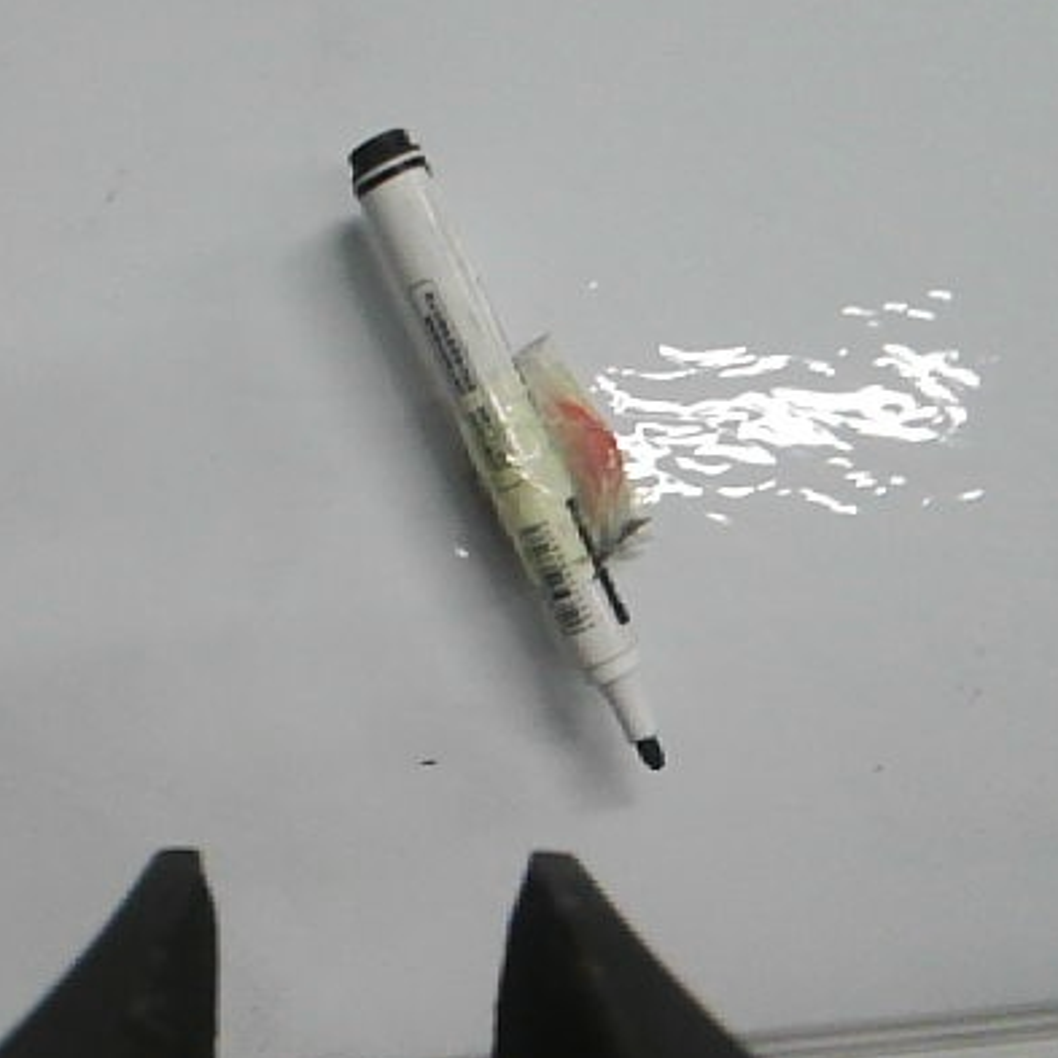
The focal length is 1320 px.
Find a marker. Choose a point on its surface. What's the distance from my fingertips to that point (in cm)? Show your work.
Where the fingertips would meet: pixel (358, 945), depth ≈ 11.6 cm
Marker: pixel (453, 324), depth ≈ 25.4 cm
Ahead = object depth - fingertip depth = 25.4 - 11.6 = 13.8 cm
Right of the fingertips ≈ 1.8 cm
Down from the fingertips ≈ -8.0 cm
Distance = √(ahead² + right² + down²) = √(13.8² + 1.8² + (-8.0)²) = 16.1 cm
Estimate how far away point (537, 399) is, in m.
0.266
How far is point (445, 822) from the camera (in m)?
0.289
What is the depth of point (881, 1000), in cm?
29.2
